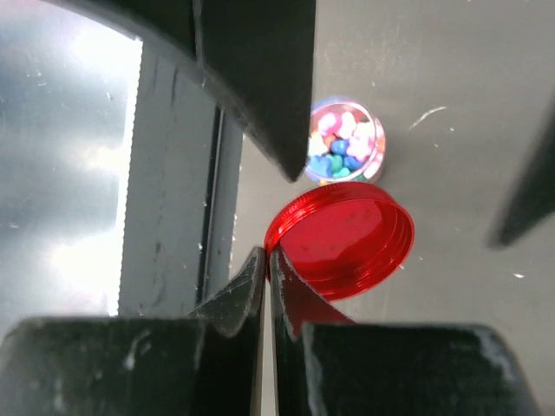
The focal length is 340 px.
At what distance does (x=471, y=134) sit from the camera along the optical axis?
338 mm

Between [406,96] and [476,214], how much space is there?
0.140m

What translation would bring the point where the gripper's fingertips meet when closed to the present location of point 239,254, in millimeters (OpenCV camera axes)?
(-42, 32, 260)

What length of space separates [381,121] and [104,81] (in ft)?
1.219

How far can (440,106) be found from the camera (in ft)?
1.135

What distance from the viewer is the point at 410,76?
354 mm

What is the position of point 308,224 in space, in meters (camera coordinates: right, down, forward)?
(0.014, 0.006, 0.152)

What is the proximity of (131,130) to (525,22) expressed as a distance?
1.491 ft

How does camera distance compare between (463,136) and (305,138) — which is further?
(463,136)

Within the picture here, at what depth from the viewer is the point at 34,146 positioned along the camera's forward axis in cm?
49.3

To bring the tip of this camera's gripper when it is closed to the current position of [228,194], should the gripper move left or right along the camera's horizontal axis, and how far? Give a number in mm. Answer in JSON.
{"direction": "left", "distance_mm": 56}

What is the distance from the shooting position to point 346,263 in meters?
0.173

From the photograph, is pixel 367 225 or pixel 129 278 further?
pixel 129 278

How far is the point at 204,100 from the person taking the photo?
1.367ft

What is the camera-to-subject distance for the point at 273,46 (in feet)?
0.352

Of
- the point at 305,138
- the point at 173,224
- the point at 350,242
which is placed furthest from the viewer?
the point at 173,224

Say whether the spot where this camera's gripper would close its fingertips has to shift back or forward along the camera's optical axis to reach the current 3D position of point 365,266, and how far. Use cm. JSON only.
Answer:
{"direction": "forward", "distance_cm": 2.1}

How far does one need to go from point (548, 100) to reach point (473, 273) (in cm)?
17.9

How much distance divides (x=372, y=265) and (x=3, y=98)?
0.606 meters

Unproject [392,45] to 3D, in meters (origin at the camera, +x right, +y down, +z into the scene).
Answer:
(0.123, -0.176, 0.359)

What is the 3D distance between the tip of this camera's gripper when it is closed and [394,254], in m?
0.061

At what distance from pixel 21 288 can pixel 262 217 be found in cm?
39.0

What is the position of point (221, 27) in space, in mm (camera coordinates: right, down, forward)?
(-15, -49, 90)

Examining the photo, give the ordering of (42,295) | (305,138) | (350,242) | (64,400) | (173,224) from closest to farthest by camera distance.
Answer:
(64,400) → (305,138) → (350,242) → (173,224) → (42,295)

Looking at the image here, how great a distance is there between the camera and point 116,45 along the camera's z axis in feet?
1.493

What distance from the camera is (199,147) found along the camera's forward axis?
419mm

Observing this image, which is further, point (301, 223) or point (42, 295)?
point (42, 295)
